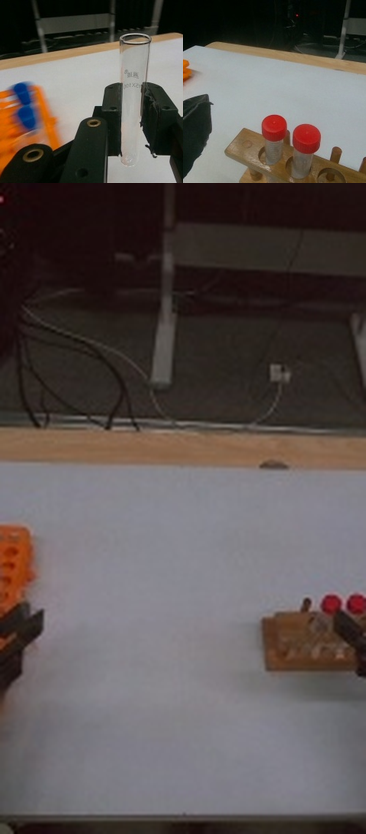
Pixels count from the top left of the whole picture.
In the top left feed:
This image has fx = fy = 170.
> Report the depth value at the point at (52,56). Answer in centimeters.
The camera is 49.7 cm from the point at (52,56).
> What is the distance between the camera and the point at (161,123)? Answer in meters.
0.072 m, roughly.
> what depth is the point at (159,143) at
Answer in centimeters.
Close to 7.7 cm.
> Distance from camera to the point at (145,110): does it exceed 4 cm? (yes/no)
yes
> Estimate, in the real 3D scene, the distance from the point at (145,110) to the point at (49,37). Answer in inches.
Estimated: 89.5 in.
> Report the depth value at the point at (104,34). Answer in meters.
It's 2.354 m away.
